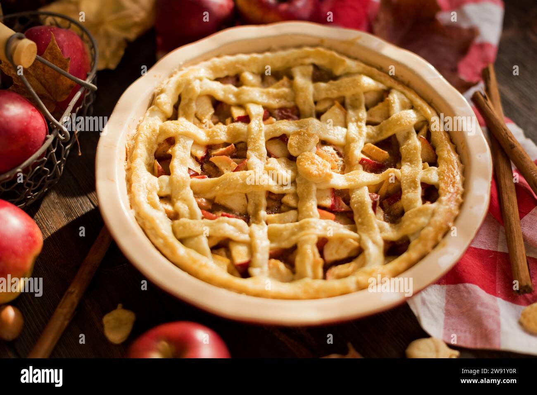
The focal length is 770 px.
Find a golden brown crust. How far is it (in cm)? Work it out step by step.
Pixel: (301, 176)
Opposite edges: (129, 162), (459, 184)
Size in the image = sqrt((459 - 129)^2 + (184 - 162)^2) = 331 px
True size: about 23.5 cm
Distance from the camera = focal length * true size / size in the image = 770 * 23.5 / 331 = 54.7 cm
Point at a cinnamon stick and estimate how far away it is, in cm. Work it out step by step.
Pixel: (508, 194)
Opposite edges: (487, 67), (524, 293)
Size in the image = sqrt((524 - 487)^2 + (293 - 67)^2) = 229 px
True size: about 17.2 cm
Distance from the camera = focal length * true size / size in the image = 770 * 17.2 / 229 = 57.8 cm
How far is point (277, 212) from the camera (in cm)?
54.8
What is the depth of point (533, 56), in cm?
74.6
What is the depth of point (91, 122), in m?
0.65
